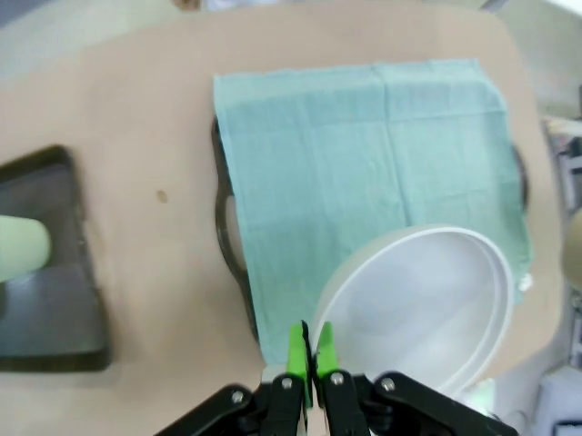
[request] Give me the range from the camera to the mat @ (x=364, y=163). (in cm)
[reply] 39.6 centimetres
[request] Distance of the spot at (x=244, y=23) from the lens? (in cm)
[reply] 36.6 centimetres
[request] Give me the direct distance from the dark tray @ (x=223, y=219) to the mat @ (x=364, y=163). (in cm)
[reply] 18.3 centimetres
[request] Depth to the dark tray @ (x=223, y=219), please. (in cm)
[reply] 36.4 centimetres
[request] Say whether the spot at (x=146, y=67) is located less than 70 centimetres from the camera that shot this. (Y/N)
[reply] Y
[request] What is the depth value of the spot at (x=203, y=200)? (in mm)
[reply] 360 millimetres
